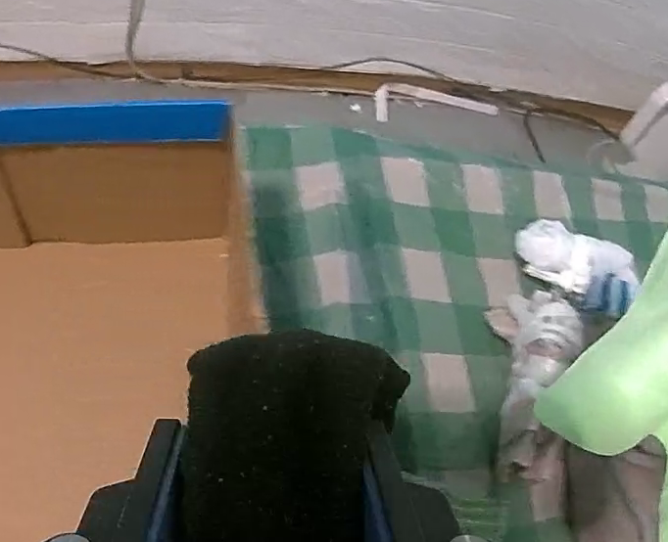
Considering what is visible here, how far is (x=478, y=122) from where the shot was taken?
1.033 metres

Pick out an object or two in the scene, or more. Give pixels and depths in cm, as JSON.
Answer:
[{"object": "open cardboard box", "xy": [33, 366], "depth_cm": 30.4}, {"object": "rolled black sock", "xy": [283, 483], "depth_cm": 9.6}]

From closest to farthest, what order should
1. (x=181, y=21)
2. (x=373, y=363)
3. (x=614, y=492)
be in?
(x=373, y=363)
(x=614, y=492)
(x=181, y=21)

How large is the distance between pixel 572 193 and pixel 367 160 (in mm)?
167

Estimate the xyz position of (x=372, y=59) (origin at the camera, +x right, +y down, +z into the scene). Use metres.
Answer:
(0.071, -0.355, 0.969)

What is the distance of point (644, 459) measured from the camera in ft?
1.031

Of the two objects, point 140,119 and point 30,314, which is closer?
point 140,119

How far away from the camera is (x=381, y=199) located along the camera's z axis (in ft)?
1.276

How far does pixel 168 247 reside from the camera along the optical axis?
1.183 feet

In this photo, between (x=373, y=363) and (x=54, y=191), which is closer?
(x=373, y=363)

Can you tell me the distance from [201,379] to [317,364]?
0.85 inches

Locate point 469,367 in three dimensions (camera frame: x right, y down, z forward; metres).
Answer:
(0.081, 0.057, 0.349)

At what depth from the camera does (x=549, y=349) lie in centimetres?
31.5

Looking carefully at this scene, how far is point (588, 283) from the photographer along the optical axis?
1.217ft

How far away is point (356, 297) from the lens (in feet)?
1.153

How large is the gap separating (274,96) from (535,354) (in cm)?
76.0

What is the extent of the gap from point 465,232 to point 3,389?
1.005 ft

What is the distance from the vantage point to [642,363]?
15.2 centimetres
